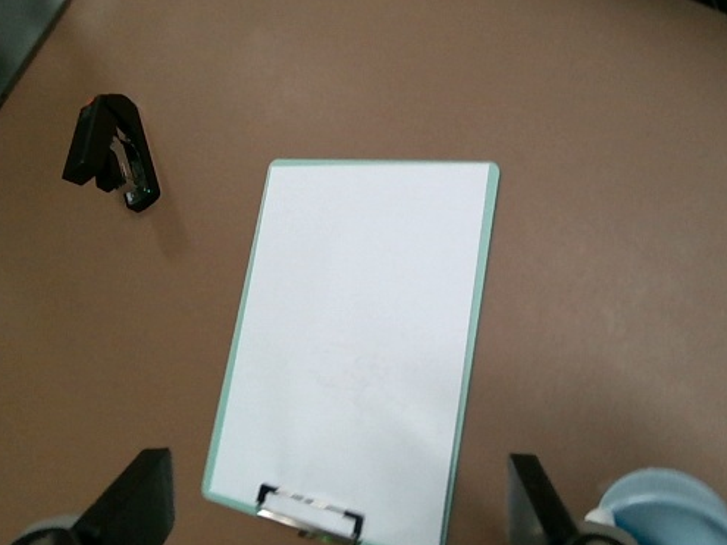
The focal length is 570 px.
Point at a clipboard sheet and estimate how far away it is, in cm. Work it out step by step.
Position in the image: (344, 400)
Edges: (326, 501), (376, 162)
Span in the image = sqrt((376 - 326)^2 + (501 - 162)^2) = 343 px
Real span: about 27.9 cm
Depth = focal length * real span / span in the image = 570 * 27.9 / 343 = 46.4 cm
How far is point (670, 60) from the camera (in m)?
0.407
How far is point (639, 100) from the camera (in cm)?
41.0
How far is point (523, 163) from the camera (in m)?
0.437
